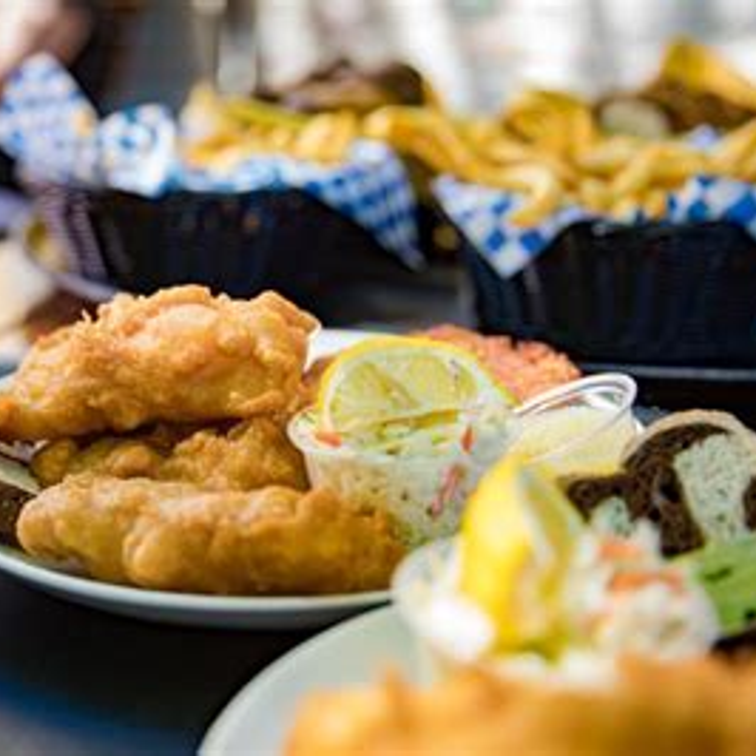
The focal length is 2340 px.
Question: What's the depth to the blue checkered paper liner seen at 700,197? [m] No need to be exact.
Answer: 1.27 m

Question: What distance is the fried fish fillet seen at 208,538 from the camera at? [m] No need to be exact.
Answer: 0.92 m

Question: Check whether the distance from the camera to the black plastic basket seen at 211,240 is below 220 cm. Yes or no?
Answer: yes

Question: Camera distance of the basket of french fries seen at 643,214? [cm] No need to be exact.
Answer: 127 cm

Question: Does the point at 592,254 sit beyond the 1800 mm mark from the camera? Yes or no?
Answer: no

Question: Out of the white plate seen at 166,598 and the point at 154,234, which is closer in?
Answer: the white plate seen at 166,598

